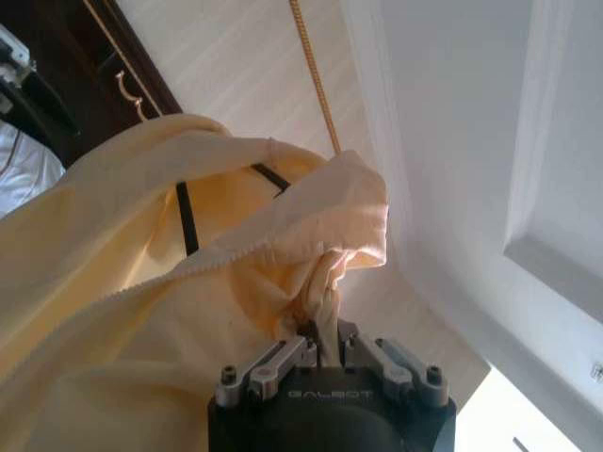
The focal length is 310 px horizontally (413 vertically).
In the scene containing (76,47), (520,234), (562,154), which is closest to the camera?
(76,47)

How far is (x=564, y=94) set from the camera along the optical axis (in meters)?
1.443

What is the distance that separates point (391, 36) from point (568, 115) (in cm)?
100.2

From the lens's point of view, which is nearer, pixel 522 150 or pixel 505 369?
pixel 522 150

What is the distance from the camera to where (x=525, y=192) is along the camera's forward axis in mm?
1890

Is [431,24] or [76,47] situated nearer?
[76,47]

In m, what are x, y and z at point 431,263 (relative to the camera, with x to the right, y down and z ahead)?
(1.344, 0.256, 3.318)

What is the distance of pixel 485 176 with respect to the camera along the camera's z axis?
1964mm

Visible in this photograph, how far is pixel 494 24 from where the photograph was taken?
140.2 cm

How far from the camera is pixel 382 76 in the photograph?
217.7 centimetres

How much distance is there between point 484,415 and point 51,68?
4072 mm

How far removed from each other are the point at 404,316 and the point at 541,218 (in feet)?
5.581

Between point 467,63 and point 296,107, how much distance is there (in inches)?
38.92

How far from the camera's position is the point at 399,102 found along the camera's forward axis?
2254 mm

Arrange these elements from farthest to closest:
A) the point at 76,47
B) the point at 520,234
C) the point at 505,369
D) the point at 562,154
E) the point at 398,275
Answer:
the point at 398,275
the point at 505,369
the point at 520,234
the point at 562,154
the point at 76,47

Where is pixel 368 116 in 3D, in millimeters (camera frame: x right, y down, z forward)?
(471, -658, 2329)

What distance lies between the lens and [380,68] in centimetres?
213.6

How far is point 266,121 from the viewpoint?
74.28 inches

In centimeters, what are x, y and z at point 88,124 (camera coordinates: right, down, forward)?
(-97.1, -35.5, 134.1)

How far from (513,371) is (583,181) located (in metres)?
1.662

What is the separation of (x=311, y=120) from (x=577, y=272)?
1874 millimetres

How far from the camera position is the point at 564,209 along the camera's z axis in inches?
69.90

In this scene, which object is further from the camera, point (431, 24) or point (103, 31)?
point (431, 24)
